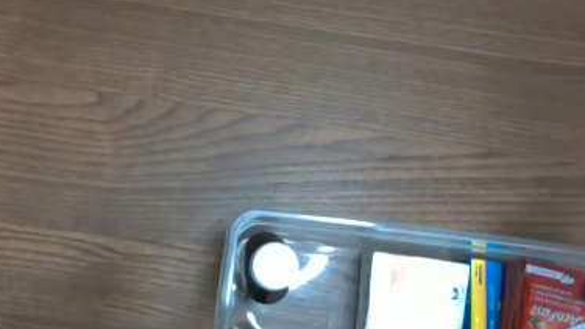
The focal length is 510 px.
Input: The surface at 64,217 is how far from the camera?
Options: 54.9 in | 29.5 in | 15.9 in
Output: 15.9 in
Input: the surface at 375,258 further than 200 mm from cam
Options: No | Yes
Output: Yes
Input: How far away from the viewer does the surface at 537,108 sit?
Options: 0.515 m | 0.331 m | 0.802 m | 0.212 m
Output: 0.515 m
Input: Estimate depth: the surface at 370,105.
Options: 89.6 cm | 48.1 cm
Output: 48.1 cm
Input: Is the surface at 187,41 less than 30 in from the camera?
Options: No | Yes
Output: Yes
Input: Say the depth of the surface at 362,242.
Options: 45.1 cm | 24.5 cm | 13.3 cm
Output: 45.1 cm
